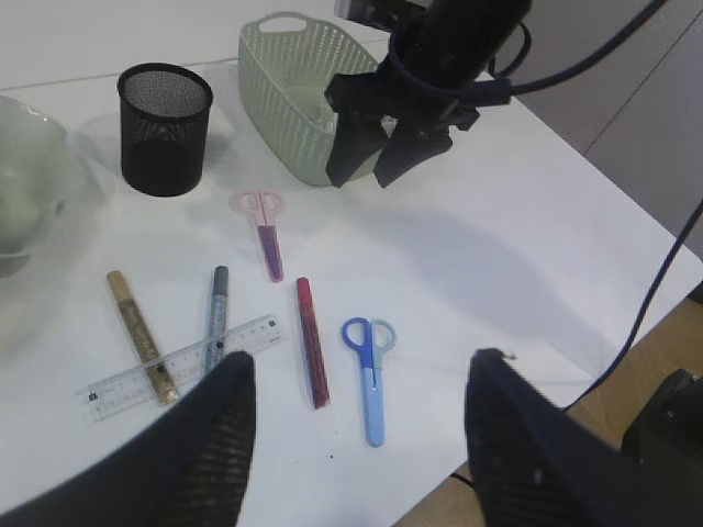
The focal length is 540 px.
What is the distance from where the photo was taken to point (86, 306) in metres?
0.449

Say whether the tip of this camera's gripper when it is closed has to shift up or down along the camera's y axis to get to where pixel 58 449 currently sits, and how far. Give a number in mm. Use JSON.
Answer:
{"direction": "down", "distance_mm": 110}

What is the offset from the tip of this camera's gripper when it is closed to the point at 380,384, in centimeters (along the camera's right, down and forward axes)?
(2.3, 9.2, 36.2)

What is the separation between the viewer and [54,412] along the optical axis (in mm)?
393

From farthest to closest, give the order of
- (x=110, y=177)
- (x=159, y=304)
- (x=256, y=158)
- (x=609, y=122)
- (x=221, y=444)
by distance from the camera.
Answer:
(x=609, y=122), (x=256, y=158), (x=110, y=177), (x=159, y=304), (x=221, y=444)

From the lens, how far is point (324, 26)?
68.1 centimetres

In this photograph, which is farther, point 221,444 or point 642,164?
point 642,164

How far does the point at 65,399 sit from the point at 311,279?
23.3 cm

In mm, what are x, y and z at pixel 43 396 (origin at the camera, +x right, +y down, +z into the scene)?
(-225, 110, 397)

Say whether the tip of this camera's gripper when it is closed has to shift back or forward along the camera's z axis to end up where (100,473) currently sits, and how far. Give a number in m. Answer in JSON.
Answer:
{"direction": "back", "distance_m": 0.047}

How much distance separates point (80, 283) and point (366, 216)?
29.8cm

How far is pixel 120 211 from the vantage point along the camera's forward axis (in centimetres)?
51.8

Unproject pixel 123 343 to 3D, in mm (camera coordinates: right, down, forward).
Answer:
(-185, 78, 440)

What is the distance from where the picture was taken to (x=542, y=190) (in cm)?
75.7

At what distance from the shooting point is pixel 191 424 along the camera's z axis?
0.087 m

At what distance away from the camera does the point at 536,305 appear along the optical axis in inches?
24.16

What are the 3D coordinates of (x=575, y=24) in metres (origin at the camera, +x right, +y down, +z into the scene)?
(0.526, -0.524, 1.291)

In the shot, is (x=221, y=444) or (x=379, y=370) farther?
(x=379, y=370)

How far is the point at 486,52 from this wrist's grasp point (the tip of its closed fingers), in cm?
29.4

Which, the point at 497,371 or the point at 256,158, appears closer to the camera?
the point at 497,371

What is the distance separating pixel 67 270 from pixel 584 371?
0.513 m

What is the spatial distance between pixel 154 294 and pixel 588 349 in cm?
45.4

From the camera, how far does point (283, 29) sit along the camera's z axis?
72.3 centimetres

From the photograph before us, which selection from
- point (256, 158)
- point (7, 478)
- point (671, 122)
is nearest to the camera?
point (7, 478)

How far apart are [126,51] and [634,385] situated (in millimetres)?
1656

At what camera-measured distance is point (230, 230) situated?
545mm

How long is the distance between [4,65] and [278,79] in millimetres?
301
